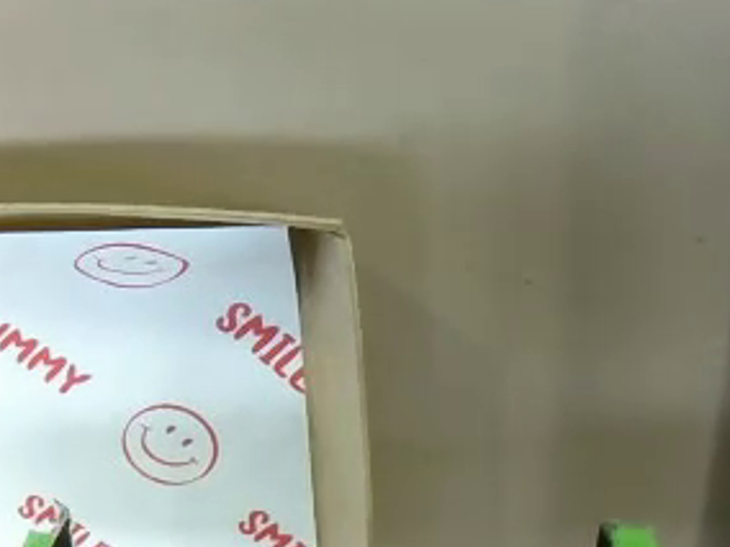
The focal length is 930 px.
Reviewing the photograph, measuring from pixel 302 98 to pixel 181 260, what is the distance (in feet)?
0.101

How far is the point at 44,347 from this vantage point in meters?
0.152

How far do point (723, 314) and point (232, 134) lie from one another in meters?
0.086

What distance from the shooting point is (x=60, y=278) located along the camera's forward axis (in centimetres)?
13.9

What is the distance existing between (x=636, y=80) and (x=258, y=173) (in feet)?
0.199

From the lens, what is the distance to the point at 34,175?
0.484ft

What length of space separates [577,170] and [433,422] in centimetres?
5.0

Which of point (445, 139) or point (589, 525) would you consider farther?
point (589, 525)

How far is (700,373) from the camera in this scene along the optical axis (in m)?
0.154

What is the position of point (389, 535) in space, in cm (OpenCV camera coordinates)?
(0.5, 4.9, 17.0)

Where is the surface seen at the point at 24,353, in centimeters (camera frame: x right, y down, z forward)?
(-5.8, 1.4, 15.2)

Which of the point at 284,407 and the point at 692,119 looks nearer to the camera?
the point at 692,119

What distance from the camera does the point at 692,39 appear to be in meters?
0.134

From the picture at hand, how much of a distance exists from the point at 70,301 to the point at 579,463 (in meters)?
0.092

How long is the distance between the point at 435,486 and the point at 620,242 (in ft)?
0.181

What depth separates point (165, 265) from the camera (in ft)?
0.459

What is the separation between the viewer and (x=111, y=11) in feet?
0.450

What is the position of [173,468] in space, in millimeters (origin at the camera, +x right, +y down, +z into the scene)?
(-35, 36, 166)

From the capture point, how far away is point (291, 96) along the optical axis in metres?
0.141

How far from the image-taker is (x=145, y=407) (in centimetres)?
16.0
